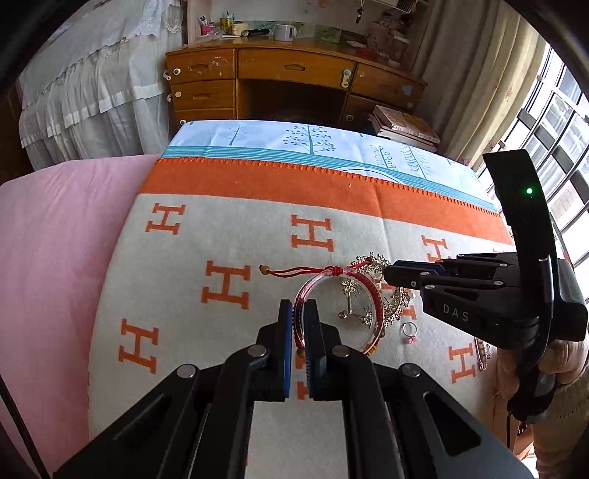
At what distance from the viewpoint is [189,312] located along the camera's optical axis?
0.190m

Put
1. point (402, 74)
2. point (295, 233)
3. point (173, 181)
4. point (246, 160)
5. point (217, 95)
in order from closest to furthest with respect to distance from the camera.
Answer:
point (295, 233)
point (173, 181)
point (246, 160)
point (402, 74)
point (217, 95)

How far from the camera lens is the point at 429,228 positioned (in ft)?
0.907

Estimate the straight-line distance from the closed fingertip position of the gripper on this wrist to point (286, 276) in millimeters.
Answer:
89

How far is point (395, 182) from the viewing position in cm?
31.2

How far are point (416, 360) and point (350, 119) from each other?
1032 millimetres

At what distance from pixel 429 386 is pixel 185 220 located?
10.30 inches

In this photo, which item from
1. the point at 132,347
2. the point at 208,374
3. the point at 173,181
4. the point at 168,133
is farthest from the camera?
the point at 168,133

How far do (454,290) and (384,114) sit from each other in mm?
812

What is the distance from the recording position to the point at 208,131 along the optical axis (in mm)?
335

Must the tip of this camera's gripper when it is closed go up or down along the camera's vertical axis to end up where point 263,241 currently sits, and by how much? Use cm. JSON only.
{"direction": "up", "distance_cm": 4.4}

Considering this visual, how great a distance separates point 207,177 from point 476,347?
16.28 inches

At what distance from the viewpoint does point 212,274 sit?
211 mm

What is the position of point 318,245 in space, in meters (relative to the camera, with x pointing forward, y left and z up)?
(0.241, -0.027, 0.005)

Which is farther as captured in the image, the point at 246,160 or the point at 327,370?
the point at 246,160

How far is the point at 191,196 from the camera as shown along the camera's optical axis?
0.257 meters

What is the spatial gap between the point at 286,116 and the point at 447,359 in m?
1.289

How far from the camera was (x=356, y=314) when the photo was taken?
204 millimetres

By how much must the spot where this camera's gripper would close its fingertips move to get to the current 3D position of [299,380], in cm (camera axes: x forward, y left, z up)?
(4.1, -0.5, -7.6)

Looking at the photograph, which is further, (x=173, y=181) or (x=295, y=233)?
(x=173, y=181)

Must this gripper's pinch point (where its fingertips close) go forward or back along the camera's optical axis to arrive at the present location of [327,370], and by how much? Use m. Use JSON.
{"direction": "back", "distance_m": 0.061}

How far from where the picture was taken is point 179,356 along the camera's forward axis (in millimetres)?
168

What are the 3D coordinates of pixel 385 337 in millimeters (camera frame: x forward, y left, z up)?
(197, -90, -85)

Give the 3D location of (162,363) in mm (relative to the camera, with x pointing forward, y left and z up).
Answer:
(161, 118, -103)

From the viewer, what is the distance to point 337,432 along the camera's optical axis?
14.8 cm

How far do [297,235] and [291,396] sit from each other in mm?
162
